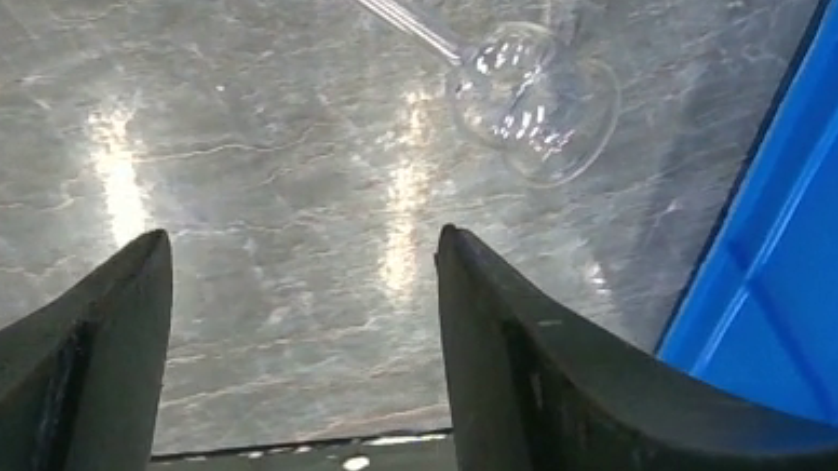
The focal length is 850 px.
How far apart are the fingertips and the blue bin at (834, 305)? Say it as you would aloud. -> One hundred fifty-one millimetres.
